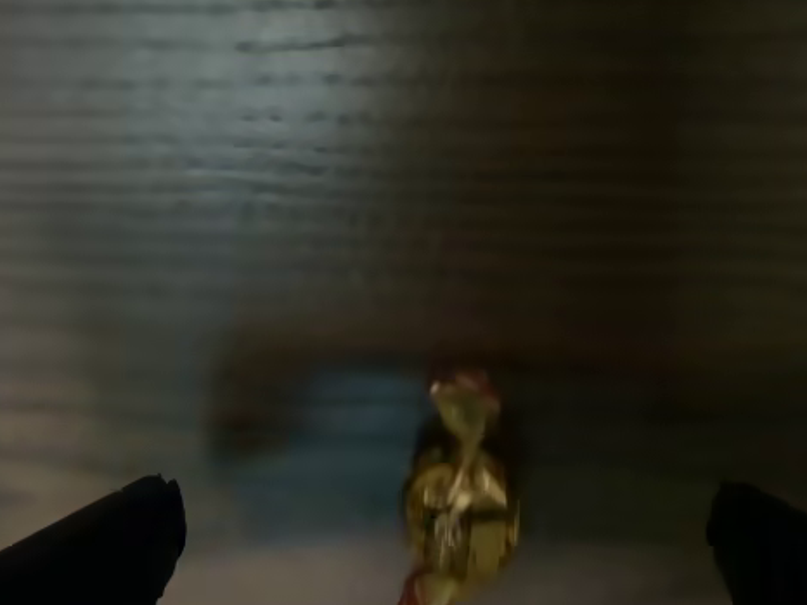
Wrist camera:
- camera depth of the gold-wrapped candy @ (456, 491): 0.098 m
